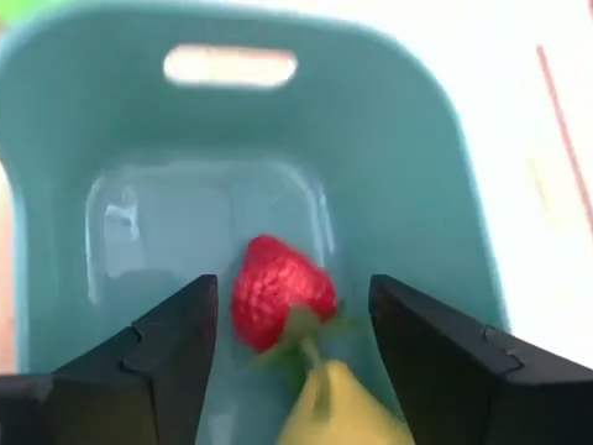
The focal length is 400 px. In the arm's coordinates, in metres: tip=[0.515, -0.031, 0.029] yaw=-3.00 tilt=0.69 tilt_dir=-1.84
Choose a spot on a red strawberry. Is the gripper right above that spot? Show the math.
Red strawberry: pixel (281, 294)
Going straight down, the gripper lands at: (298, 295)
Offset right in the image ≈ -0.005 m
Offset up in the image ≈ 0.000 m
Image right, in the arm's axes = (cos(yaw), sin(yaw)) = (cos(-3.00), sin(-3.00)) = (-0.990, -0.141)
Image up, in the arm's axes = (-sin(yaw), cos(yaw)) = (0.141, -0.990)
Move = offset right × image right + offset up × image up = -0.005 × (-0.990, -0.141) + 0.000 × (0.141, -0.990) = (0.005, 0.001) m
Target = tip + move = (0.515, -0.031) + (0.005, 0.001) = (0.520, -0.030) m
Length of the move = √(0.005² + 0.001²) = 0.005 m
Lined up (within 0.02 m)? 0.005 < 0.02, so yes
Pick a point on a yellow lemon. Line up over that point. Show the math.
Yellow lemon: pixel (340, 404)
Going straight down, the gripper lands at: (298, 295)
Offset right in the image ≈ 0.007 m
Offset up in the image ≈ -0.027 m
Image right, in the arm's axes = (cos(yaw), sin(yaw)) = (cos(-3.00), sin(-3.00)) = (-0.990, -0.141)
Image up, in the arm's axes = (-sin(yaw), cos(yaw)) = (0.141, -0.990)
Move = offset right × image right + offset up × image up = 0.007 × (-0.990, -0.141) + (-0.027) × (0.141, -0.990) = (-0.011, 0.026) m
Target = tip + move = (0.515, -0.031) + (-0.011, 0.026) = (0.504, -0.005) m
Length of the move = √((-0.011)² + 0.026²) = 0.028 m
Lined up before moving (within 0.02 m)? 0.028 ≥ 0.02, so no
